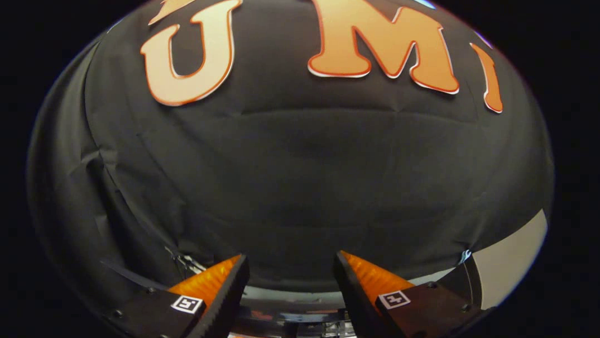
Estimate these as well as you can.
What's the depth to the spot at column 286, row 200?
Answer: Its depth is about 45.6 cm.
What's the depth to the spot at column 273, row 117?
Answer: Its depth is about 35.3 cm.
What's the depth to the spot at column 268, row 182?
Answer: Its depth is about 43.4 cm.
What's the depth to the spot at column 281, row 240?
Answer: Its depth is about 53.7 cm.
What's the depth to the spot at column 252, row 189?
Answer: Its depth is about 45.0 cm.
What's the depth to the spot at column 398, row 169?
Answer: Its depth is about 38.5 cm.
